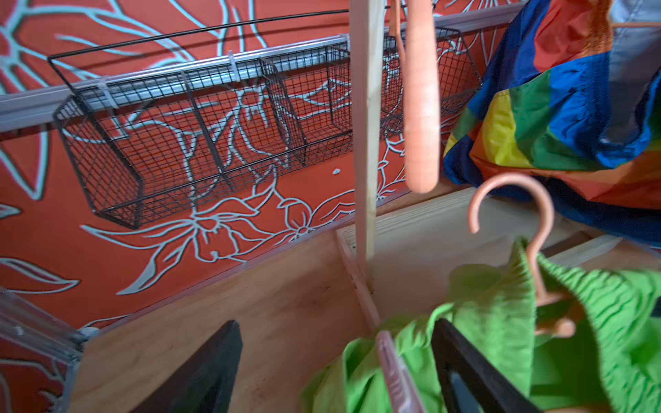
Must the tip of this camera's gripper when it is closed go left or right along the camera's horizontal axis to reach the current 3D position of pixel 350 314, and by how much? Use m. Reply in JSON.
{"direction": "right", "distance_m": 0.031}

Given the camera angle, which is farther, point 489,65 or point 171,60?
point 489,65

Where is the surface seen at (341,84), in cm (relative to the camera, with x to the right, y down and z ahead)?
(1.4, -21.1, 45.3)

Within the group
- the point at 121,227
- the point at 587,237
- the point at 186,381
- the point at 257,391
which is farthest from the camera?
the point at 587,237

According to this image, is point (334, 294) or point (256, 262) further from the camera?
point (256, 262)

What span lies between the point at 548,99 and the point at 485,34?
0.220 m

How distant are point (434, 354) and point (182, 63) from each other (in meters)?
0.394

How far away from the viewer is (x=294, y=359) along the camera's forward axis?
402mm

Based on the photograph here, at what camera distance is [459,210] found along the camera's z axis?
1.992 ft

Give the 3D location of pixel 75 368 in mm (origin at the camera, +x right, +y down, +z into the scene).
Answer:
(-477, 290, 426)

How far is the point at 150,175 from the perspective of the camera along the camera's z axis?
14.65 inches

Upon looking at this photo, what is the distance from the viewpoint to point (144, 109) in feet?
1.066

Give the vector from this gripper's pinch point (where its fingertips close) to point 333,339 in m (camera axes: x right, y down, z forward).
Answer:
(-0.001, 0.186, 0.324)

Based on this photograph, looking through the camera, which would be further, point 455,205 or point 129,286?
point 455,205

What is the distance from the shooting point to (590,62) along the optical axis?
0.372 metres

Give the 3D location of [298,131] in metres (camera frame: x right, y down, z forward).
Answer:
(-0.071, -0.126, 0.455)

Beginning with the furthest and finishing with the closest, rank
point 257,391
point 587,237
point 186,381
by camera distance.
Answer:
point 587,237 > point 257,391 > point 186,381

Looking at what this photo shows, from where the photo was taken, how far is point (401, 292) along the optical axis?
468 mm

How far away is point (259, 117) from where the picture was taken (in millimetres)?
417

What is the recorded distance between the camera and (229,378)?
0.087 metres

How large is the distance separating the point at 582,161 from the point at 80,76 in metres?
0.779

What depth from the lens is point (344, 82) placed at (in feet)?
1.483

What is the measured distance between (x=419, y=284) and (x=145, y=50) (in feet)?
1.867

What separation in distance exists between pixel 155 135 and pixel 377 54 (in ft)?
1.122

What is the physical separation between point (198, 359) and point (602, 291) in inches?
10.33

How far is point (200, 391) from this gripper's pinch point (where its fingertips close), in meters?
0.048

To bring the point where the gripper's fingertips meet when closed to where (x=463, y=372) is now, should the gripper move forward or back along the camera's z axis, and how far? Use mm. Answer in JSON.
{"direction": "back", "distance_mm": 22}
